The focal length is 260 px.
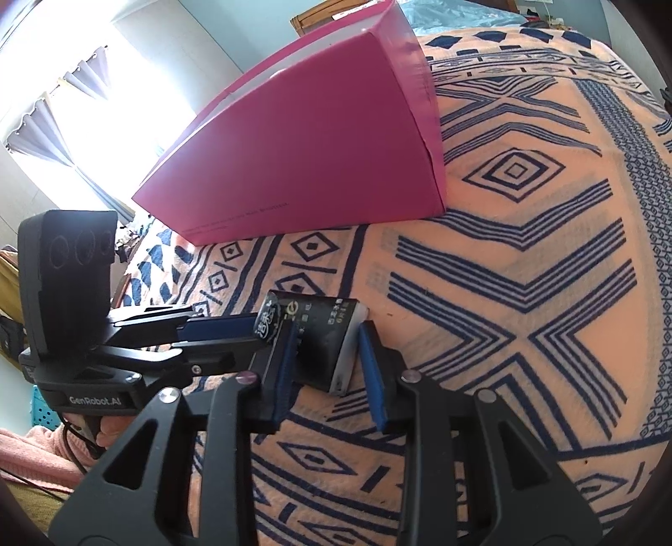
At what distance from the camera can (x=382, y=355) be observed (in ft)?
0.295

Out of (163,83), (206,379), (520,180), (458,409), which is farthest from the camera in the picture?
(163,83)

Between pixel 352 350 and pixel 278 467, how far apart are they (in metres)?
0.080

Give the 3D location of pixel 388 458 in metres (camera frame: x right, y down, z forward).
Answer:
(0.027, 0.085, 0.087)

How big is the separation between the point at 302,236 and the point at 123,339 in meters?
0.151

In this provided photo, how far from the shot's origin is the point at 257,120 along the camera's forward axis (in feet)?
0.353

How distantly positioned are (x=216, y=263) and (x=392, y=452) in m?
0.223

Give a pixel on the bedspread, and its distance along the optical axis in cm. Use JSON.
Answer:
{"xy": [525, 294], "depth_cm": 9.1}

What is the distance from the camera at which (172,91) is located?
1.688 metres

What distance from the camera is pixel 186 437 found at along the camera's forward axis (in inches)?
2.26

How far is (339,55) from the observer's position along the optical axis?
0.071 m

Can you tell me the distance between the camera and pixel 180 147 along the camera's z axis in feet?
0.438

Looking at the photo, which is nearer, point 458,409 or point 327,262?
point 458,409

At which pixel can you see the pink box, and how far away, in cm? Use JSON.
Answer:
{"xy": [315, 147], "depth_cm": 11.7}

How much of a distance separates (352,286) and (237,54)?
3061 millimetres

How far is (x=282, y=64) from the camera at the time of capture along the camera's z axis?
0.874 ft

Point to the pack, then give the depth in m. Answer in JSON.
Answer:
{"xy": [324, 336], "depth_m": 0.118}

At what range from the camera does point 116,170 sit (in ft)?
5.496

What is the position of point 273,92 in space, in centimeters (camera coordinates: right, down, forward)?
(-2.2, -7.4, 9.2)

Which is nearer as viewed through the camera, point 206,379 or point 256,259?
point 206,379
